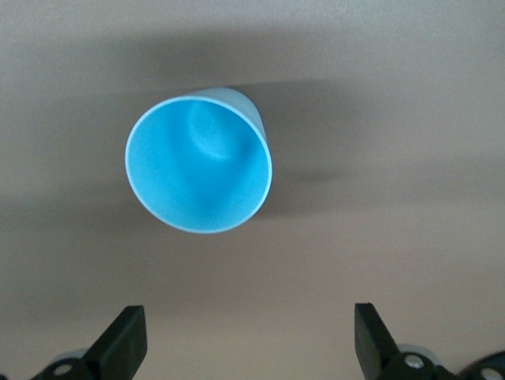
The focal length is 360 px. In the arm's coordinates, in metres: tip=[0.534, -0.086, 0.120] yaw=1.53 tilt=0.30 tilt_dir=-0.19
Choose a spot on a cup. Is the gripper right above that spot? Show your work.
Cup: at (200, 166)
Going straight down, the gripper lands at: (266, 189)
Offset right in the picture ≈ -0.047 m
Offset up in the picture ≈ 0.025 m
Picture right, in the arm's axes = (cos(yaw), sin(yaw)) = (cos(1.53), sin(1.53)) = (0.041, 0.999)
Picture up, in the arm's axes = (-sin(yaw), cos(yaw)) = (-0.999, 0.041)
Move = offset right · picture right + offset up · picture up = -0.047 · (0.041, 0.999) + 0.025 · (-0.999, 0.041) = (-0.027, -0.046) m
New position = tip + move = (0.534, -0.086) + (-0.027, -0.046) = (0.507, -0.132) m
Distance to move = √((-0.027)² + (-0.046)²) = 0.053 m
Lined up (within 0.02 m)? 0.053 ≥ 0.02, so no
